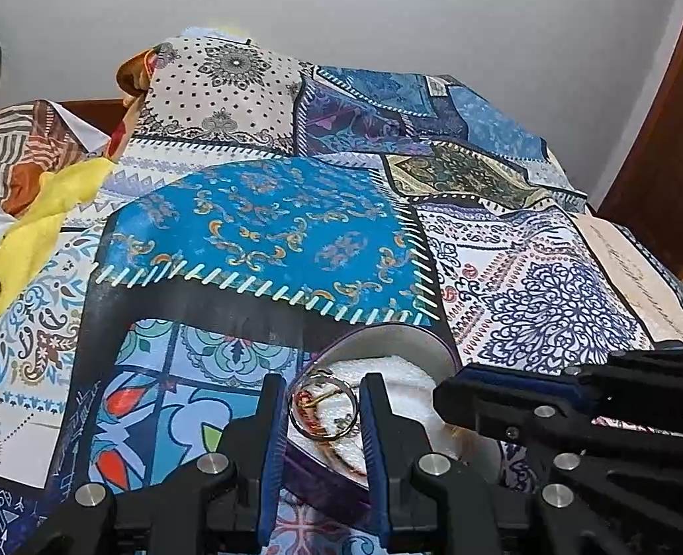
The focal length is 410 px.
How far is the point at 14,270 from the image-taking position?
0.26 meters

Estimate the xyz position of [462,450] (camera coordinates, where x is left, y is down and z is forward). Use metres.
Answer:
(-0.054, 0.076, 0.162)

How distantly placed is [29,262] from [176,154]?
25.0 centimetres

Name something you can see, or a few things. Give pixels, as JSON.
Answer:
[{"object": "silver ring", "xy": [324, 411]}]

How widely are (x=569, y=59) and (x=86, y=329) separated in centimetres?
202.7

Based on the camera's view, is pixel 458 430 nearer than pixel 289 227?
Yes

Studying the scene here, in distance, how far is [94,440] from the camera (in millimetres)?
148

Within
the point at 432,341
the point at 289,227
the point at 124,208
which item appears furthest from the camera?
the point at 289,227

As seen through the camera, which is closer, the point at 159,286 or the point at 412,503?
the point at 412,503

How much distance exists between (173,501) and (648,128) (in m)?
2.46

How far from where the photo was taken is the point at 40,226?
29.4 cm

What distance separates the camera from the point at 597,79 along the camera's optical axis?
154.2cm

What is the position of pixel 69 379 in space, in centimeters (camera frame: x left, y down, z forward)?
(14.8, 5.5, 18.0)

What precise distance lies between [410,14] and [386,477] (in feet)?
5.17

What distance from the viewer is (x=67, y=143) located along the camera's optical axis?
2.273 ft

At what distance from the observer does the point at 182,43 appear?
504 millimetres

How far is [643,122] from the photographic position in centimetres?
166.0

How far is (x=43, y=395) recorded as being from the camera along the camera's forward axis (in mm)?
172
